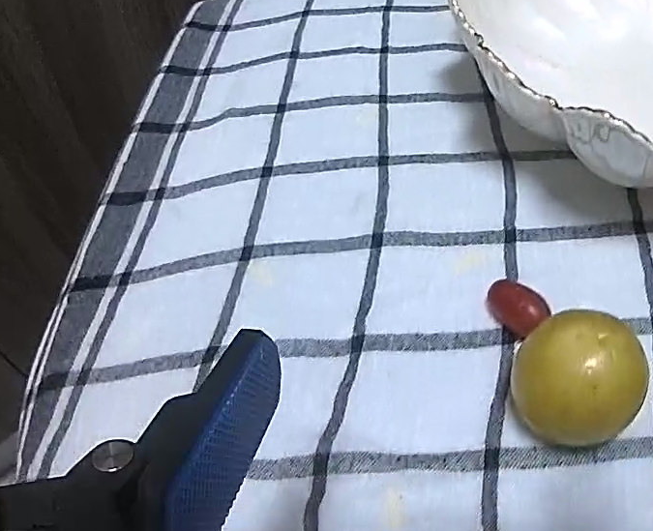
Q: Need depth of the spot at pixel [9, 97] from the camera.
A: around 451 millimeters
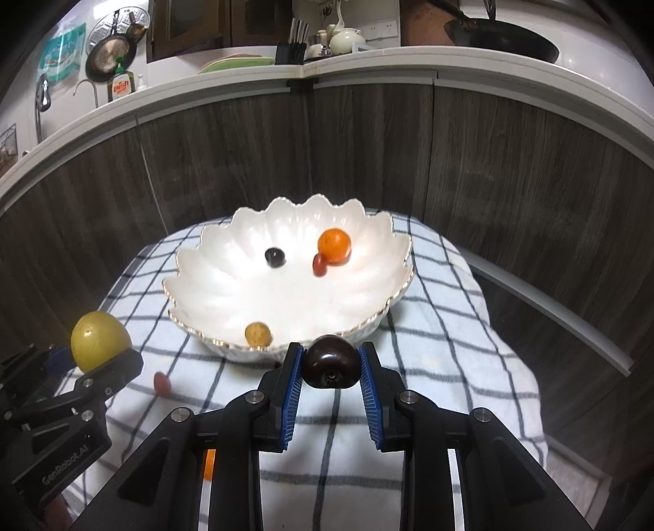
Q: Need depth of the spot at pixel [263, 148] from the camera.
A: around 574 millimeters
